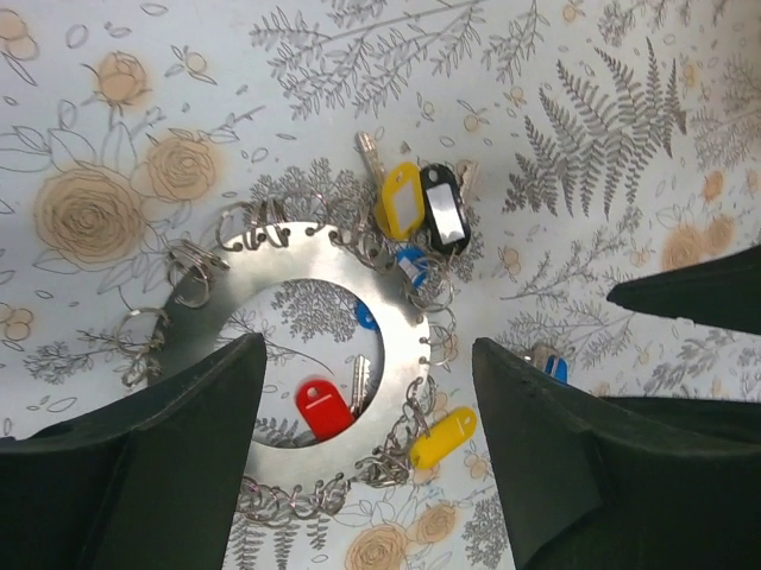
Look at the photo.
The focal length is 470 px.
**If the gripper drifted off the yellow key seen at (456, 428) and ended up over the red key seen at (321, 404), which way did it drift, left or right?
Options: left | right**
left

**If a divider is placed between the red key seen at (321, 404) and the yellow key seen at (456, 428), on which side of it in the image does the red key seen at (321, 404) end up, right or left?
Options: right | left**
left

